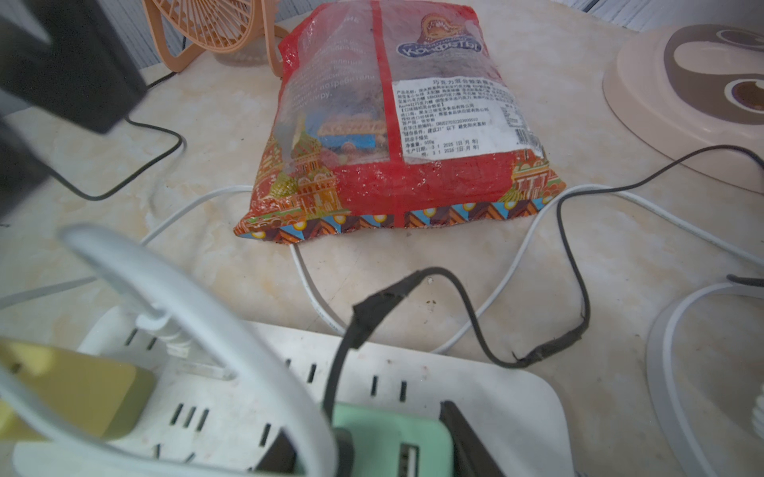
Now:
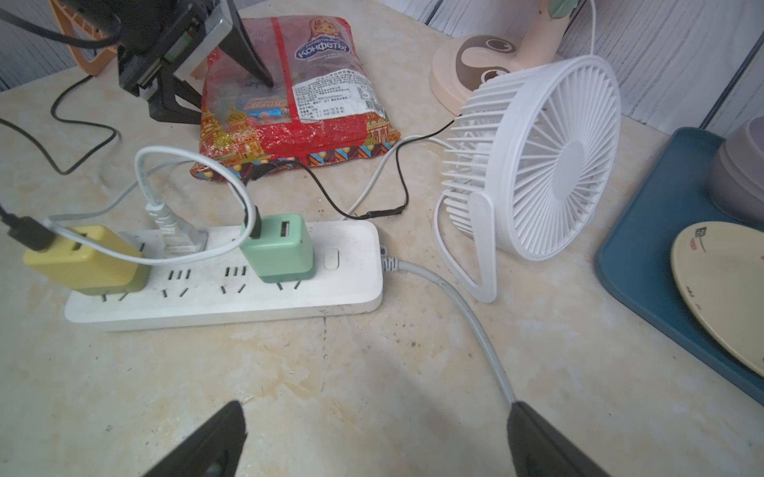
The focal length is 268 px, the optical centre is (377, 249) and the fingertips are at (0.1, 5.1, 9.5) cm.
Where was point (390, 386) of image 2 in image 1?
out of view
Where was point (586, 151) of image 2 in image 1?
out of view
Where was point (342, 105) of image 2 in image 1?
[477, 137]
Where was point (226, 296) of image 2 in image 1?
out of view
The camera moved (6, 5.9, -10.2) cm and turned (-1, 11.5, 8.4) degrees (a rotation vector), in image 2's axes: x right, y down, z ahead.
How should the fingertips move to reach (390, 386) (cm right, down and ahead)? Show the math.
In image 1: out of view, so can't triangulate
Depth by eye ≈ 19.3 cm
Right of the camera ≈ 0.9 cm
Down from the camera ≈ 9.3 cm
Offset = (right, down, depth) - fingertips = (0.9, 9.3, 19.3) - (0.1, 5.1, 9.5) = (0.8, 4.2, 9.8) cm
Between the fingers? no
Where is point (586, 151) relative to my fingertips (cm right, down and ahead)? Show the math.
In image 1: out of view, so can't triangulate
Depth by eye ≈ 19.0 cm
Right of the camera ≈ 14.9 cm
Down from the camera ≈ -6.5 cm
Offset = (right, down, depth) - fingertips = (14.9, -6.5, 19.0) - (0.1, 5.1, 9.5) = (14.8, -11.6, 9.5) cm
Between the fingers? no
